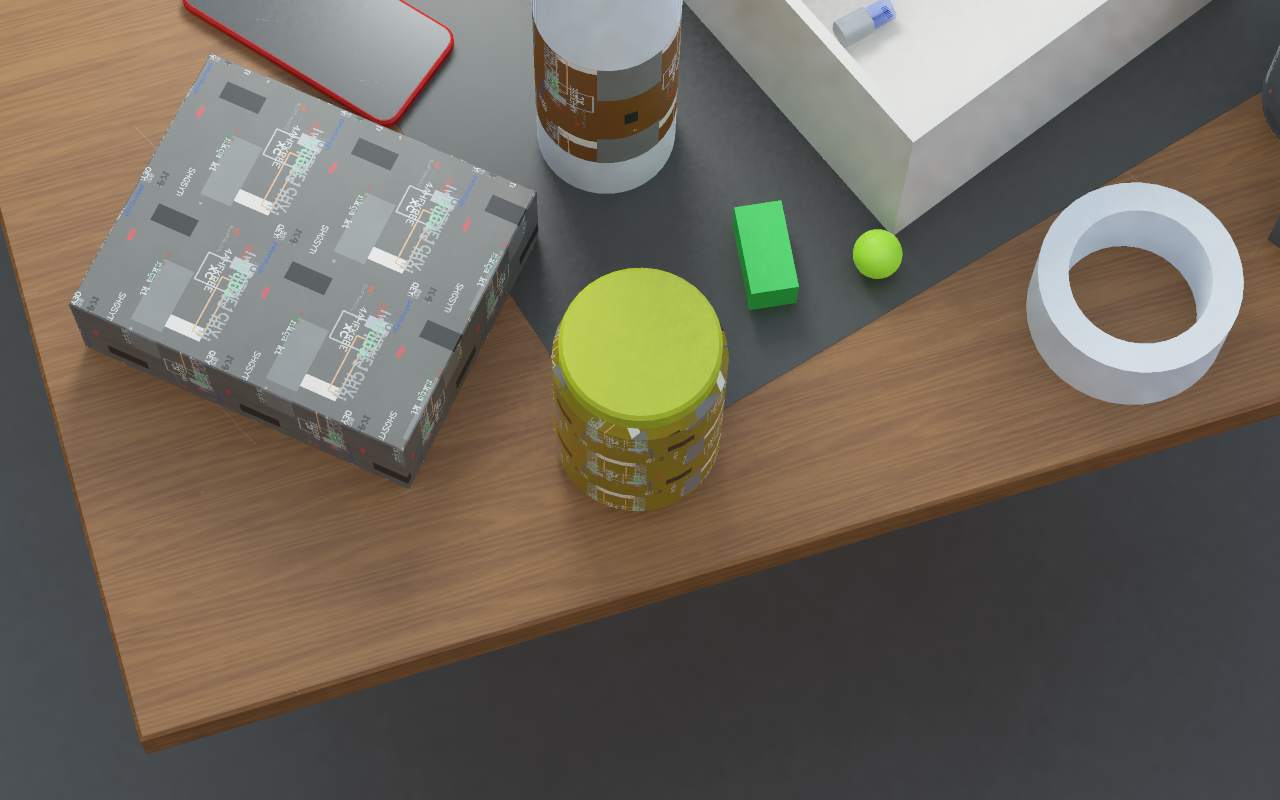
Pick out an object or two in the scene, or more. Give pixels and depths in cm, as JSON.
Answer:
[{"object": "plug", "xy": [863, 22], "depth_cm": 174.7}, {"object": "jar", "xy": [639, 389], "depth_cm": 154.3}]

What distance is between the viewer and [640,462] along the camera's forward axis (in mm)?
1586

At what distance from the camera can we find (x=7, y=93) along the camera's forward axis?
1745 millimetres

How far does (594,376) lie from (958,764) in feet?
2.71

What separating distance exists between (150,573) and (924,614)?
2.691 feet

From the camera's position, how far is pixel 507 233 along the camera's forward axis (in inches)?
65.08

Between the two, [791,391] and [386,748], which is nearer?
[791,391]

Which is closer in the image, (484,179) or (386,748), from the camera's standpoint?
(484,179)

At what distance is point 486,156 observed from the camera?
173.5 cm

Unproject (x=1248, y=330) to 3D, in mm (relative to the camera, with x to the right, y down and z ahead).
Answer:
(328, -37, 1705)

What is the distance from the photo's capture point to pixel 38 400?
7.784ft

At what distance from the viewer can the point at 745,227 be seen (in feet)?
5.57

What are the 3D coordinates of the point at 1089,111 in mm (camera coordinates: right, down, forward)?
(248, -159, 1749)

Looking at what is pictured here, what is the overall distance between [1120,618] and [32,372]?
0.83 m

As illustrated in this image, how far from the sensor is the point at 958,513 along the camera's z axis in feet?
7.71

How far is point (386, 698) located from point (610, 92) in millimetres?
798

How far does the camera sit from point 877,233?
169.5cm
